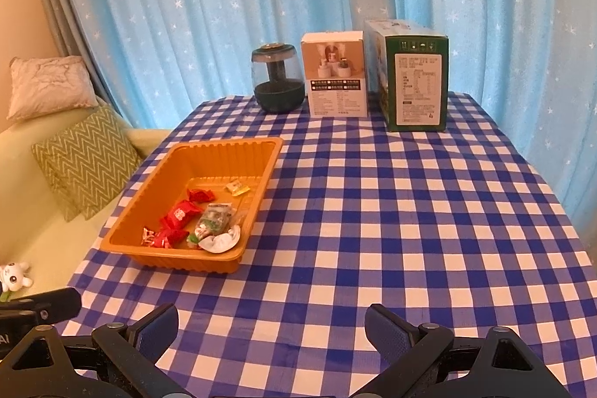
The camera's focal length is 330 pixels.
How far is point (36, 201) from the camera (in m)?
1.143
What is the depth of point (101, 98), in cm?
138.2
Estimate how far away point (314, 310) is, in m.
0.363
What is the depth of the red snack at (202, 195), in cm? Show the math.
Actual size ≈ 4.6 cm
Edges: (188, 195), (215, 195)
Apparent size = 215 - 188 = 27 px
Distance = focal length * actual size / apparent size = 330 * 4.6 / 27 = 56.2 cm
